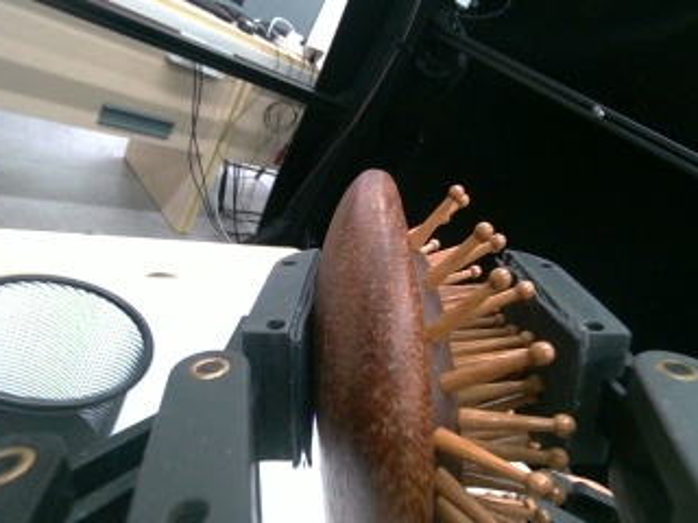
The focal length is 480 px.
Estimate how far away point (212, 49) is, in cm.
108.4
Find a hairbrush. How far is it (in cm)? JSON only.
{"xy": [369, 360], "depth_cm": 7.2}
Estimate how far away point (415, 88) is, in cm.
146.7
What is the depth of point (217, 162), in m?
1.658
